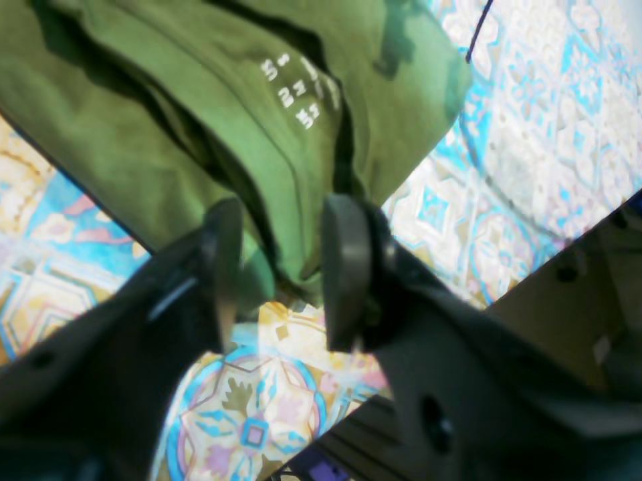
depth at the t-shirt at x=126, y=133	14.6 cm
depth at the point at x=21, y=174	14.6 cm
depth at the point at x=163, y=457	16.3 cm
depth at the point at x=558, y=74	41.7 cm
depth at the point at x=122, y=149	14.5 cm
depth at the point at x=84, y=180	14.6 cm
